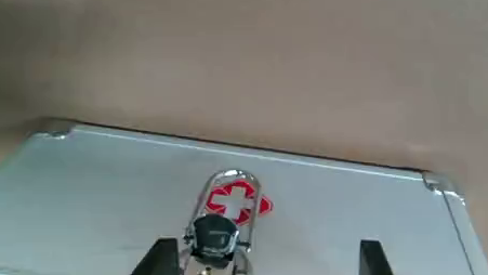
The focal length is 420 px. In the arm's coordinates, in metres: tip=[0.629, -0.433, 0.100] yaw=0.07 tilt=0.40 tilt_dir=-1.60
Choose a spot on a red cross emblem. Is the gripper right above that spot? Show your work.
Red cross emblem: pixel (231, 199)
Going straight down, the gripper lands at: (289, 122)
Error right in the image ≈ -0.024 m
Error up in the image ≈ -0.009 m
Image right, in the arm's axes = (cos(yaw), sin(yaw)) = (cos(0.07), sin(0.07)) = (0.998, 0.070)
Image up, in the arm's axes = (-sin(yaw), cos(yaw)) = (-0.070, 0.998)
Move = error right × image right + error up × image up = -0.024 × (0.998, 0.070) + (-0.009) × (-0.070, 0.998) = (-0.023, -0.011) m
Target = tip + move = (0.629, -0.433) + (-0.023, -0.011) = (0.606, -0.444) m
Length of the move = √((-0.023)² + (-0.011)²) = 0.025 m
Lined up (within 0.02 m)? 0.025 ≥ 0.02, so no
